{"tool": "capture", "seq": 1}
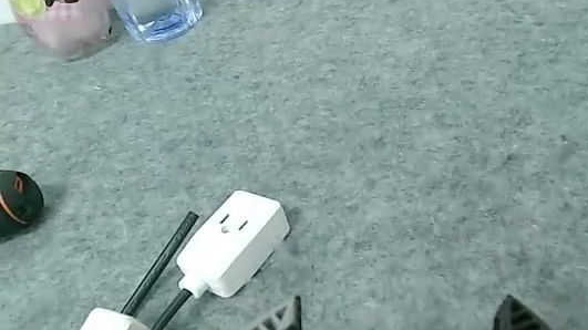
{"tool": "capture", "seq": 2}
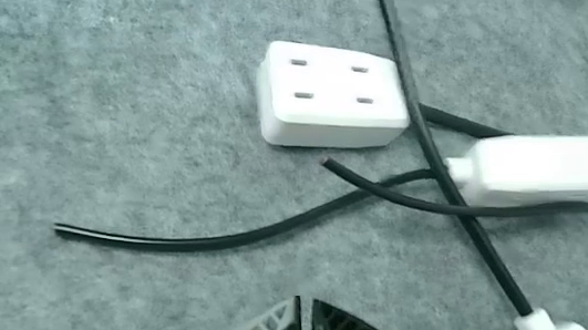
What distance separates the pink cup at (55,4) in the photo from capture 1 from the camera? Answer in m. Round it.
The depth is 0.35 meters.
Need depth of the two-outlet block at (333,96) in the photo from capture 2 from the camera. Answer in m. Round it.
It's 0.16 meters away.
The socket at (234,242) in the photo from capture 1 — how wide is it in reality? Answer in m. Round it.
Somewhere near 0.03 meters.
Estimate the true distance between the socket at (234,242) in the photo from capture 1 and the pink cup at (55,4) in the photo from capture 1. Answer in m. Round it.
It's about 0.26 meters.
